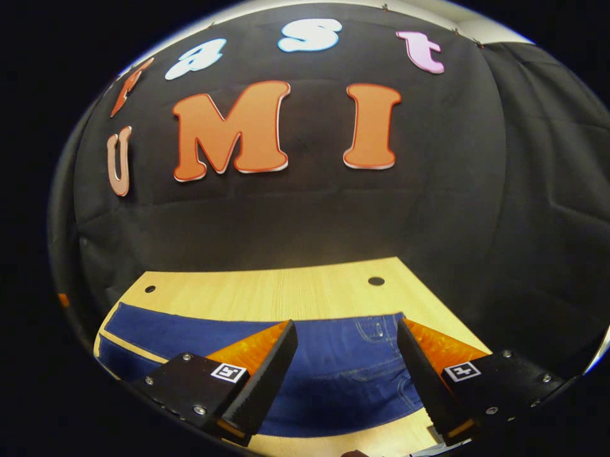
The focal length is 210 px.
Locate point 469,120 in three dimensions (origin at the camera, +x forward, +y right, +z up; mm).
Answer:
(405, 502, 413)

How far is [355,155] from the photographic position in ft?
1.560

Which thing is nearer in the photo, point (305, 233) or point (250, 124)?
point (250, 124)

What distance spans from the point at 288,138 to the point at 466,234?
0.686 metres

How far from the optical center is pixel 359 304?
50.3 centimetres

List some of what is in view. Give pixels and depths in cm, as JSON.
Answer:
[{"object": "jeans", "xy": [342, 364], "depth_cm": 30.2}, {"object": "wooden table", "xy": [265, 291], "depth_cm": 59.4}]

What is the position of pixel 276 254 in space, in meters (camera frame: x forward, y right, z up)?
(0.625, -0.089, -0.092)

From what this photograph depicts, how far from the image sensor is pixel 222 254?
598mm

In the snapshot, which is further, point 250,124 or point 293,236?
point 293,236

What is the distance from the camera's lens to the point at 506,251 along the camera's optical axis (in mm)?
447

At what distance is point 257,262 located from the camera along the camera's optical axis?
63.5cm

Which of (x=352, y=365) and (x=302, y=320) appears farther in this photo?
(x=302, y=320)

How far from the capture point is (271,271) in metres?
0.720

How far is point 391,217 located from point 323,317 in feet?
1.304

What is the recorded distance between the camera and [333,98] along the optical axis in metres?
0.403

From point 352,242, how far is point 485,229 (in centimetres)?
49.2

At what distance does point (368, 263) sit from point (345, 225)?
9.51 inches

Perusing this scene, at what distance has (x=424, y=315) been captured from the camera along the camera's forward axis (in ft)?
1.358
